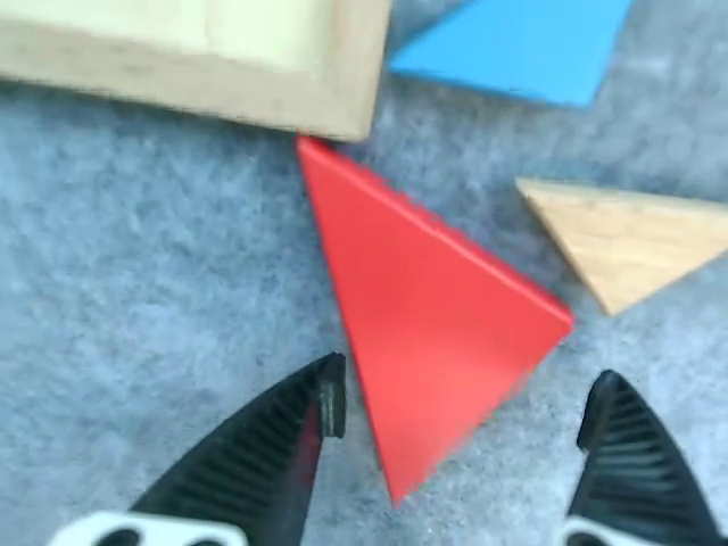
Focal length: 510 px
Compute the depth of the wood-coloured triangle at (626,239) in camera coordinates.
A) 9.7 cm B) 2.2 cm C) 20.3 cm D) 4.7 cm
A
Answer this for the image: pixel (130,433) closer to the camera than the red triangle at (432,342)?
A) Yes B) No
B
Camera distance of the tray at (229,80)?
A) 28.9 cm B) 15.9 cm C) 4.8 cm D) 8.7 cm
D
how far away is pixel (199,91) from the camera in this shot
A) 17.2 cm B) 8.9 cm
B
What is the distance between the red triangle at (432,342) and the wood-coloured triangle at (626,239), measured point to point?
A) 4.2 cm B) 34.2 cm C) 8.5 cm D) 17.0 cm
A
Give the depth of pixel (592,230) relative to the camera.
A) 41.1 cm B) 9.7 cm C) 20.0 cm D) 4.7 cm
B
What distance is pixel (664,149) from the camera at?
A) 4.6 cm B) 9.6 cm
B
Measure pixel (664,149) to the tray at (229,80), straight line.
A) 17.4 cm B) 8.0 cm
B
